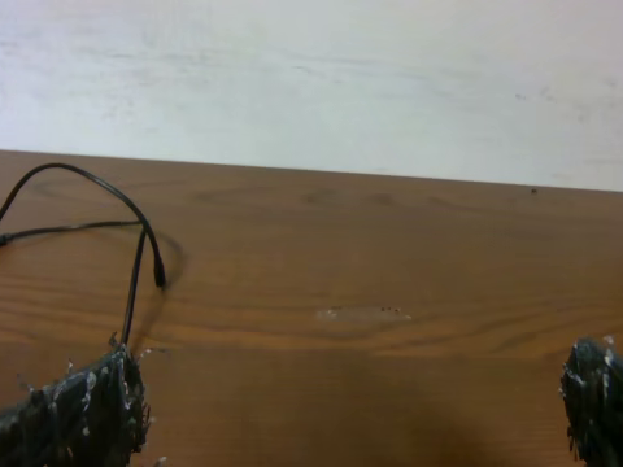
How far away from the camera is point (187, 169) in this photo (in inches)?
23.61

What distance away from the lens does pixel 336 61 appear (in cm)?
54.3

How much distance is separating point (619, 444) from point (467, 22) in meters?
0.55

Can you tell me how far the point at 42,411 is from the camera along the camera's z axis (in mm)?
73

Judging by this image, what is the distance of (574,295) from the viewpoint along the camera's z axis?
391 mm

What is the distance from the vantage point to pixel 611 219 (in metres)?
0.53

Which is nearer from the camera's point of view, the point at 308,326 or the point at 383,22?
the point at 308,326

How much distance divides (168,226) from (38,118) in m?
0.29

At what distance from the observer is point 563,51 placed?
52.1 centimetres

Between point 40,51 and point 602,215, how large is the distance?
2.502ft

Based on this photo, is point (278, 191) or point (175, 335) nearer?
point (175, 335)

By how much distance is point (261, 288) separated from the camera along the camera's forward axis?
15.21 inches

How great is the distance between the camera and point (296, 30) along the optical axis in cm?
52.6

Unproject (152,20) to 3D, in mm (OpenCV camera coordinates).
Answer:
(-194, -262, 529)

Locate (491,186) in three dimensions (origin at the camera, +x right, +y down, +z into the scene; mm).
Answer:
(267, -70, 605)

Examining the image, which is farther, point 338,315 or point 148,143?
point 148,143
